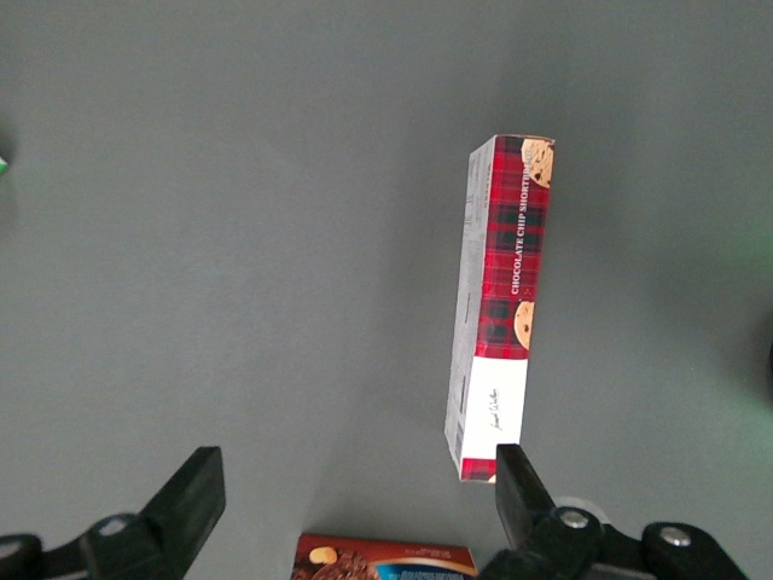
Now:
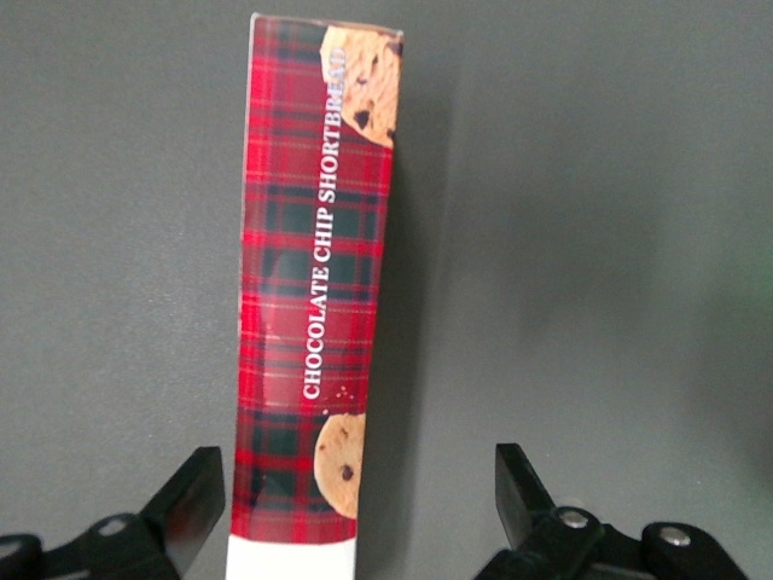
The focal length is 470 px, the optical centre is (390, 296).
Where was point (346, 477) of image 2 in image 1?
[525, 330]
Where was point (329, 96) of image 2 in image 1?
[524, 167]
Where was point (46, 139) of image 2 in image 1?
[340, 177]
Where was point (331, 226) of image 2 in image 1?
[524, 221]
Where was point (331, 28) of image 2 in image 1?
[526, 139]
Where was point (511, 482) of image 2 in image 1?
on the gripper
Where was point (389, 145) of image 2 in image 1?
[547, 187]
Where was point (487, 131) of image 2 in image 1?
[570, 166]
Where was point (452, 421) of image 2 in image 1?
[549, 329]
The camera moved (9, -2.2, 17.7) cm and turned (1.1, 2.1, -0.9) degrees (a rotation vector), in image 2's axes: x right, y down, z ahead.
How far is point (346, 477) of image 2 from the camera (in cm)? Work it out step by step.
In image 1: (525, 330)
Lens distortion: small
Corrected for the turn = (525, 330) rotated by (-1.1, -2.1, 0.9) degrees = (506, 341)
Disparity in x = 506 − 346 = 160 px
Pixels from centre = 506 − 390 = 116 px
Depth = (focal length × move right − pixels from centre × move ahead) ÷ disparity = (470 × 9 − 116 × 17.7) ÷ 160 = (4230 − 2053.2) ÷ 160 = 2176.8 ÷ 160 = 13.6 cm
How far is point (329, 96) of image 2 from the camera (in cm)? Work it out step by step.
In image 1: (524, 167)
Lens distortion: small
Corrected for the turn = (524, 167) rotated by (-1.1, -2.1, 0.9) degrees = (507, 180)
Disparity in x = 507 − 329 = 178 px
Pixels from centre = 507 − 390 = 117 px
Depth = (focal length × move right − pixels from centre × move ahead) ÷ disparity = (470 × 9 − 117 × 17.7) ÷ 178 = (4230 − 2070.9) ÷ 178 = 2159.1 ÷ 178 = 12.1 cm
